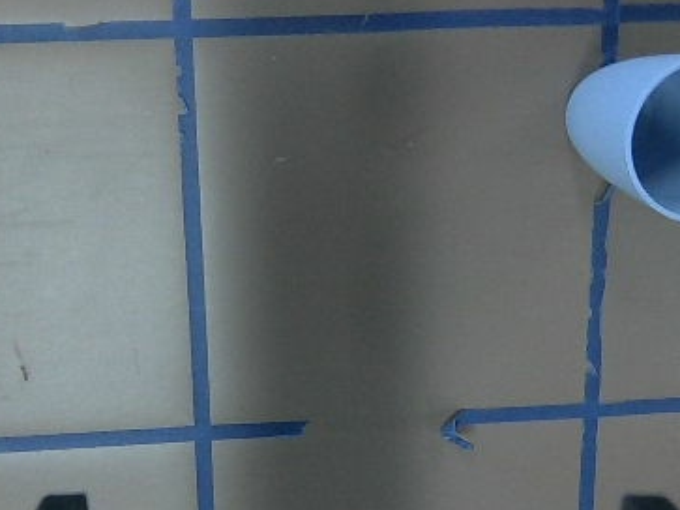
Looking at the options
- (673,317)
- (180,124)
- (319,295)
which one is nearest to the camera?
(180,124)

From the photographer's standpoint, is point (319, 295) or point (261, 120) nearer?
point (261, 120)

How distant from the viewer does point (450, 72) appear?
0.49 meters

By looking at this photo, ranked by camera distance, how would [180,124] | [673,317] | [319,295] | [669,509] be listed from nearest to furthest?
[669,509] < [180,124] < [319,295] < [673,317]

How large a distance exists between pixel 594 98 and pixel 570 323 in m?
0.15

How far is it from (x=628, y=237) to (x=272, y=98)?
0.747 ft

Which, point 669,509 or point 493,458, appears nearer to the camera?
point 669,509

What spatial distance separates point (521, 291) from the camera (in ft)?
1.74

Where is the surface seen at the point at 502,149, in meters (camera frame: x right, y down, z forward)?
(0.094, -0.061, 0.506)

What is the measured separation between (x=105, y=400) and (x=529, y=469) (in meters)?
0.27

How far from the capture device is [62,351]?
19.76 inches

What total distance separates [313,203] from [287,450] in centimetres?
15.5

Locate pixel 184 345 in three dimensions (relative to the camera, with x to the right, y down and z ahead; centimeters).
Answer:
(-9.2, 5.4, 51.1)

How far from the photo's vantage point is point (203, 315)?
0.51 meters

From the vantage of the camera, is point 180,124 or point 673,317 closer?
point 180,124

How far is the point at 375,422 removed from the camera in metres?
0.54

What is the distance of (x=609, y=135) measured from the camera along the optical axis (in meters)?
0.43

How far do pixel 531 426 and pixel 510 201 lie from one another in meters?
0.14

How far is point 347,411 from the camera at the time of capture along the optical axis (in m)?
0.54

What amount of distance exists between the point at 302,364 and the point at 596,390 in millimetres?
183

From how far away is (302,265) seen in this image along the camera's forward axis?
508mm

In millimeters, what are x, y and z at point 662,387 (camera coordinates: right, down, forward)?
(199, 81, 559)

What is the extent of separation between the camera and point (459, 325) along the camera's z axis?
1.741ft
